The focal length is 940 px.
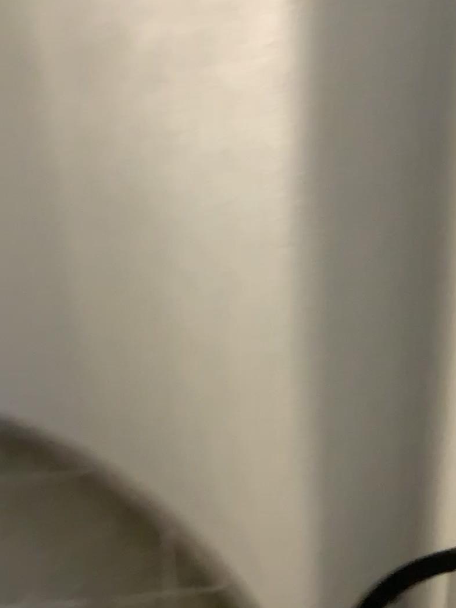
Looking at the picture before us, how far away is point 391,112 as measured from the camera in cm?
190

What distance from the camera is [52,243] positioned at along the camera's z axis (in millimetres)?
3257

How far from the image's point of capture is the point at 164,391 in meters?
3.05

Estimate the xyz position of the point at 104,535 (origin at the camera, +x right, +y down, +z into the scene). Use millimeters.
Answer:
(-446, 832, 3367)

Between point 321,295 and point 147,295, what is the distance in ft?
3.01

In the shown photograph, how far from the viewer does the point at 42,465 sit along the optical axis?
12.3 ft

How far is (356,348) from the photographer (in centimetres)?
217

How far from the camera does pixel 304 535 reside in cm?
247

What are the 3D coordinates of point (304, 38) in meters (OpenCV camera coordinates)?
(0.16, -0.54, 1.89)

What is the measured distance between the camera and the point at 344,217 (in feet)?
6.66

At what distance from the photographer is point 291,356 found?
2.27 meters

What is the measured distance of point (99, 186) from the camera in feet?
9.62

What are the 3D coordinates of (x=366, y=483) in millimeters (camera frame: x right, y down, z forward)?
(341, 444, 2338)

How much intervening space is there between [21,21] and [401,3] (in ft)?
4.92
